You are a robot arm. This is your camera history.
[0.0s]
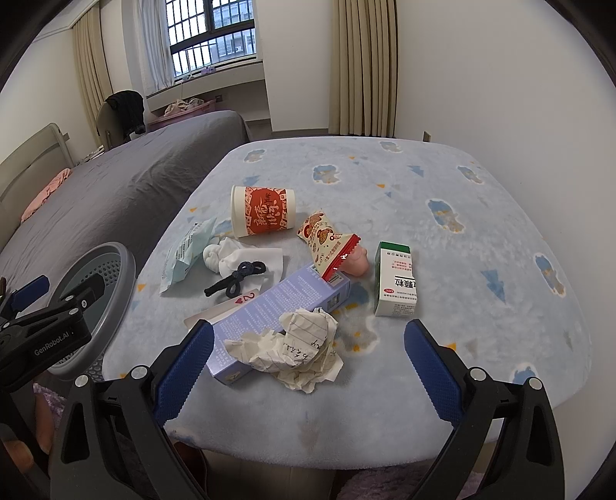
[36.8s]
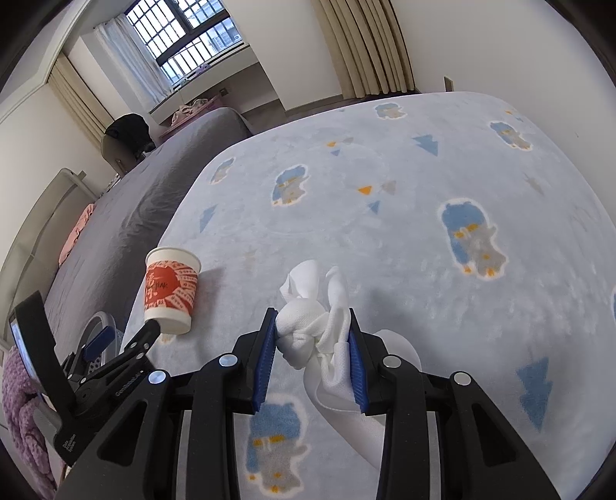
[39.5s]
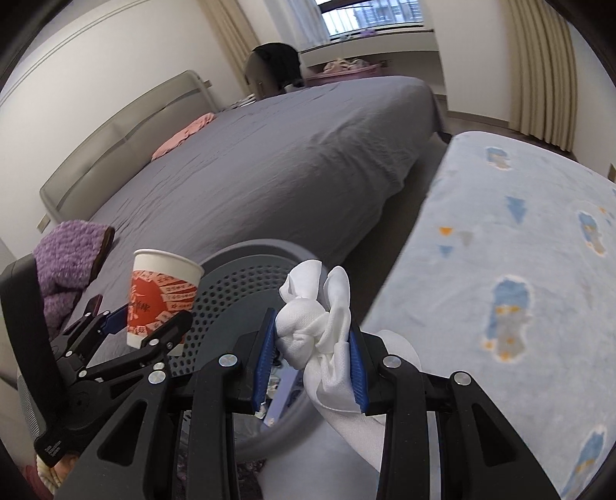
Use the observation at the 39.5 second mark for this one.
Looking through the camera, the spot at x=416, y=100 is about 650 millimeters away.
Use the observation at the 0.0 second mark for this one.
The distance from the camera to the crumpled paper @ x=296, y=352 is 163 millimeters.
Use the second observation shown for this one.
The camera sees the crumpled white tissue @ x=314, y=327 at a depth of 102 millimeters.
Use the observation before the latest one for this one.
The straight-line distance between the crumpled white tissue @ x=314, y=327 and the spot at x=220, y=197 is 335 millimeters.
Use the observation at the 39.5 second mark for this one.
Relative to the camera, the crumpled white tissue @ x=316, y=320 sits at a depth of 103 millimeters.
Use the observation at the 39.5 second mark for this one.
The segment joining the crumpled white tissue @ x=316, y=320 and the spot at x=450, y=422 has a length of 70 millimeters.
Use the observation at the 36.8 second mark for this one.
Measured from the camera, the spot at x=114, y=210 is 707 millimeters away.
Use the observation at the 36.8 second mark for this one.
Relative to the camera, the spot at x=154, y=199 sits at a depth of 590 millimeters.
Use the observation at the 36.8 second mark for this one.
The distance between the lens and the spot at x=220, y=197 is 367 millimeters.
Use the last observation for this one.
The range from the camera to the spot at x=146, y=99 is 1380 millimeters.
